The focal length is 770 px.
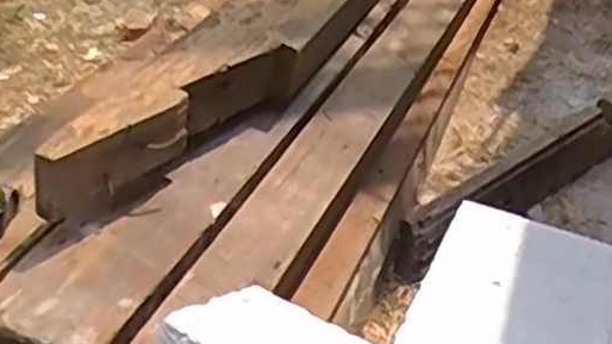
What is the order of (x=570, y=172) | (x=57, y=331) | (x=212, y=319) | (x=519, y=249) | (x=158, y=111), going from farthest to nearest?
1. (x=570, y=172)
2. (x=519, y=249)
3. (x=158, y=111)
4. (x=57, y=331)
5. (x=212, y=319)

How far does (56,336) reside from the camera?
0.63 meters

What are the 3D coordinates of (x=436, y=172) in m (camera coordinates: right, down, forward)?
(0.234, 0.000, 1.370)

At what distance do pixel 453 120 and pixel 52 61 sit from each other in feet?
2.86

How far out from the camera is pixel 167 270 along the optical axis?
0.69m

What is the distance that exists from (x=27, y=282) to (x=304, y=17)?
409 millimetres

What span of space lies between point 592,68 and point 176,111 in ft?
3.80

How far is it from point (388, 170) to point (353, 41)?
0.18m

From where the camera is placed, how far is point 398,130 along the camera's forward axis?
109.4cm

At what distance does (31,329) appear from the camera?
629mm

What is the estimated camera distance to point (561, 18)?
1.77 m

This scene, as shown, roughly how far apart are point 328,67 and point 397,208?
262 millimetres

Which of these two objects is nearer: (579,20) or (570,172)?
(570,172)

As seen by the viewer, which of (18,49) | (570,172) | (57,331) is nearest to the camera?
(57,331)

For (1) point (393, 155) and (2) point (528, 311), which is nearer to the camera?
(2) point (528, 311)

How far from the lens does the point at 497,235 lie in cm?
83.1

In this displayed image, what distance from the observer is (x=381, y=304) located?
44.81 inches

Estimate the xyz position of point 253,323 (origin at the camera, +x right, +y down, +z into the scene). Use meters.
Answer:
(-0.032, 0.093, 0.482)

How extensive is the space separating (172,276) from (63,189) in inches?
4.61

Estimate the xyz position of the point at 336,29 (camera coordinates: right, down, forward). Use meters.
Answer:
(0.036, -0.168, 0.902)

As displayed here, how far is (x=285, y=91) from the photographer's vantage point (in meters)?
0.85

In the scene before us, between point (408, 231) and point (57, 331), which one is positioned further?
point (408, 231)

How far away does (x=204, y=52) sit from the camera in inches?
30.39
